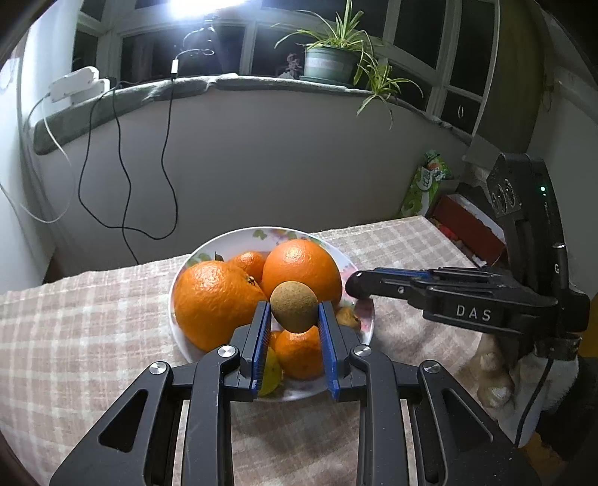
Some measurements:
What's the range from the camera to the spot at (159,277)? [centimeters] 22.1
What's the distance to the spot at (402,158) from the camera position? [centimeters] 68.3
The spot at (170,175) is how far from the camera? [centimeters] 42.4
